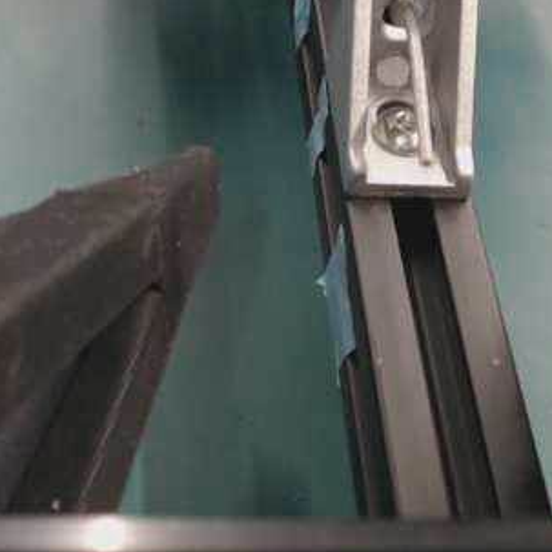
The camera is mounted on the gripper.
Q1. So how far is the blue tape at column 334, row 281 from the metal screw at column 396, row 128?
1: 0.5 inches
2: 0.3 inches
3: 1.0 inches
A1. 3

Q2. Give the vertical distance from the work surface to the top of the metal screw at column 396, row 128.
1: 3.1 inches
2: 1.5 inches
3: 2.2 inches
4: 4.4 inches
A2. 2

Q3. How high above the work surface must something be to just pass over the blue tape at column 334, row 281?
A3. 1.1 inches

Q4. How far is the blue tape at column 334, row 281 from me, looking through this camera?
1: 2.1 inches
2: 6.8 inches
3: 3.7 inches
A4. 2

